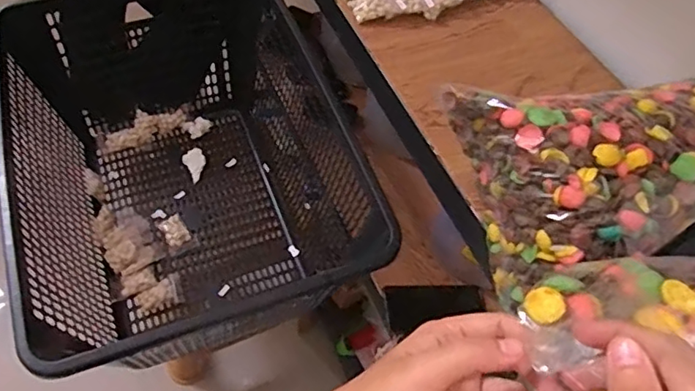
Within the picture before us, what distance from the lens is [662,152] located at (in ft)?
1.55

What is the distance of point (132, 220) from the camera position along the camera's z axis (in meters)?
0.92

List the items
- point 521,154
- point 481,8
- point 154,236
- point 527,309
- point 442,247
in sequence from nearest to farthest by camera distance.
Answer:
point 527,309
point 521,154
point 481,8
point 154,236
point 442,247

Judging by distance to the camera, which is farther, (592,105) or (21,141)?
(21,141)

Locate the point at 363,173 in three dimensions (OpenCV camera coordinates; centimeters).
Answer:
(1.9, -3.0, 69.9)

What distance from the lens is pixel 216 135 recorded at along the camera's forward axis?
1.04m

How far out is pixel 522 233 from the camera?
49.7 cm

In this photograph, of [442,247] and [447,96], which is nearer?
[447,96]

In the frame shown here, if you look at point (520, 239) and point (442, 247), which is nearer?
point (520, 239)

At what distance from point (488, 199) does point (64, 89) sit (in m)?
0.75

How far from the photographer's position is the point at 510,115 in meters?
0.49

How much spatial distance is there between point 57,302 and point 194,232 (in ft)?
1.03

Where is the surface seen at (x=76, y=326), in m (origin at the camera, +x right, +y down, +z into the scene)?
(-0.341, 0.164, 0.668)

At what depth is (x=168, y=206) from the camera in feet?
3.13

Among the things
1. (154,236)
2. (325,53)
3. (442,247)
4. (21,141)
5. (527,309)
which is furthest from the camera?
(325,53)

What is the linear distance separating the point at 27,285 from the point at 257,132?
21.96 inches

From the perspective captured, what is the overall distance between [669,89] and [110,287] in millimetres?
799

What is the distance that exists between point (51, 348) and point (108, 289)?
301 millimetres

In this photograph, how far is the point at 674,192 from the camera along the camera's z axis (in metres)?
0.47

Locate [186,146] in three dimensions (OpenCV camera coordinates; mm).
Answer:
(-312, -96, 1023)

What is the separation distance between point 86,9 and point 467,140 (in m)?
0.65

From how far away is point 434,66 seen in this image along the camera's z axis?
2.413ft

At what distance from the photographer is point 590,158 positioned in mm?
467
